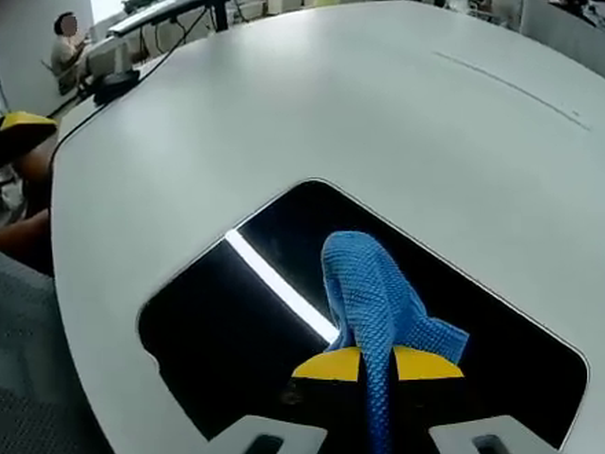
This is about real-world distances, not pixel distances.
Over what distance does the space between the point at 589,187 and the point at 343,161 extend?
247 mm

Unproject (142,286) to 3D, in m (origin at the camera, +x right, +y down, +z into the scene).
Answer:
(-0.108, 0.039, 0.168)

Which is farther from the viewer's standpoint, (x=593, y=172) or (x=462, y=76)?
(x=462, y=76)

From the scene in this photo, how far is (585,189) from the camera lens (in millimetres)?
176

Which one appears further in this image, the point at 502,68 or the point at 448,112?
the point at 502,68

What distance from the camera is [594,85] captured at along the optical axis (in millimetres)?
362

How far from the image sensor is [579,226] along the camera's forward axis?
15.3 centimetres

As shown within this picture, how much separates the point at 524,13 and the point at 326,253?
112.6 centimetres

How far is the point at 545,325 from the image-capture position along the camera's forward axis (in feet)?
0.374

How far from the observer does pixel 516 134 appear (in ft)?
0.761

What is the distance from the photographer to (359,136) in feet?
0.778

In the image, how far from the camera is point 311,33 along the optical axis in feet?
1.568

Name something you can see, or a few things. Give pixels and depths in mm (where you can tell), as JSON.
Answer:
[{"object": "blue cloth", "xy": [373, 304], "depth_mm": 111}, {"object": "mirror", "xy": [235, 325]}]

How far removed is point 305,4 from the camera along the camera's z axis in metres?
3.540

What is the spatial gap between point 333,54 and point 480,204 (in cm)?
33.2

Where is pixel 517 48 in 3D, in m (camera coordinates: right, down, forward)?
(0.492, -0.440, 0.455)

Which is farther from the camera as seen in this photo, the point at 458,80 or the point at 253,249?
the point at 458,80

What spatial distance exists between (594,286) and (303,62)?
42.3 centimetres
